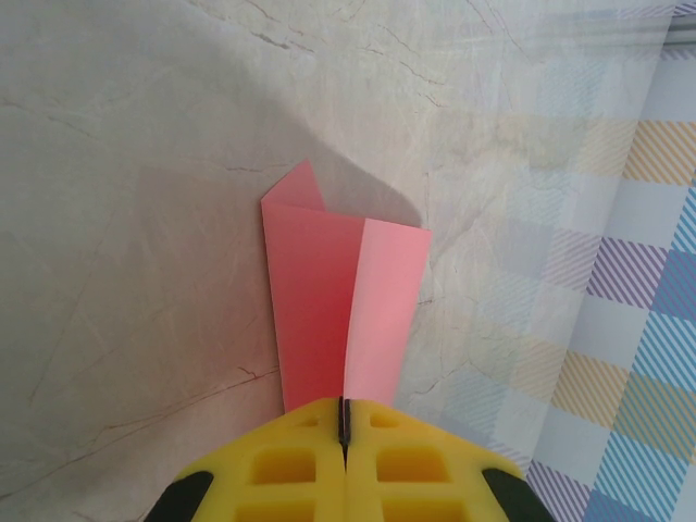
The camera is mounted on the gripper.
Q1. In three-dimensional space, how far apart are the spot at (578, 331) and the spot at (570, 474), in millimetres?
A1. 204 millimetres.

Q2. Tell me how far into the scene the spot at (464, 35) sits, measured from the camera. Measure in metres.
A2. 0.151 metres.

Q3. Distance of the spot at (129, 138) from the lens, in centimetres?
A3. 7.2 centimetres.

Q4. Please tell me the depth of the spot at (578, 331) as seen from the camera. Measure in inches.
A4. 24.2 inches.

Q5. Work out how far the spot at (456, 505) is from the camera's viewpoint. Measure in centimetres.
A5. 5.7 centimetres.

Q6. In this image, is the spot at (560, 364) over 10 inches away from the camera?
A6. Yes.

